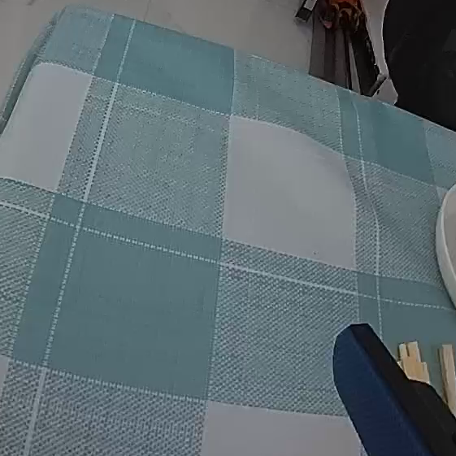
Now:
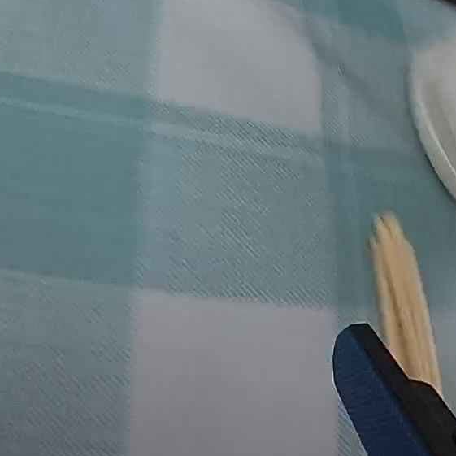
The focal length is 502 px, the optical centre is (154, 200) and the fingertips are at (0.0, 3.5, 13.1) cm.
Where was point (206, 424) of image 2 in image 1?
out of view
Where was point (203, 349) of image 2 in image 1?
[256, 450]
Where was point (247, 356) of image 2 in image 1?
out of view
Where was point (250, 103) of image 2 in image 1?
[299, 241]
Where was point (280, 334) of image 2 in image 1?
[318, 439]
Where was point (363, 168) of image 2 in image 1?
[392, 297]
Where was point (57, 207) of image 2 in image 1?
[140, 328]
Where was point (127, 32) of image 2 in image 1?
[199, 173]
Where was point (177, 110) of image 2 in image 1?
[240, 247]
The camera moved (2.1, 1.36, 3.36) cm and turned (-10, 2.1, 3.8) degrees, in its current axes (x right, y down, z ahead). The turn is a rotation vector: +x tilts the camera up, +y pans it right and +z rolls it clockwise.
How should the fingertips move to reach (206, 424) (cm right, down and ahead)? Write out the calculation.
Same point in image 1: out of view, so can't triangulate
Depth by eye ≈ 13.9 cm
Right of the camera ≈ 1.5 cm
Down from the camera ≈ 6.7 cm
From the fingertips = (right, down, depth) − fingertips = (1.5, 6.7, 13.9) − (0.0, 3.5, 13.1) = (1.5, 3.2, 0.8) cm
Between the fingers? no
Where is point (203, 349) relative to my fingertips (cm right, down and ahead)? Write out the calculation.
Same point in image 1: (256, 450)
Lens distortion: too large to triangulate
Depth by eye ≈ 14.9 cm
Right of the camera ≈ 1.5 cm
Down from the camera ≈ 4.6 cm
From the fingertips = (right, down, depth) − fingertips = (1.5, 4.6, 14.9) − (0.0, 3.5, 13.1) = (1.5, 1.1, 1.8) cm
Between the fingers? maybe
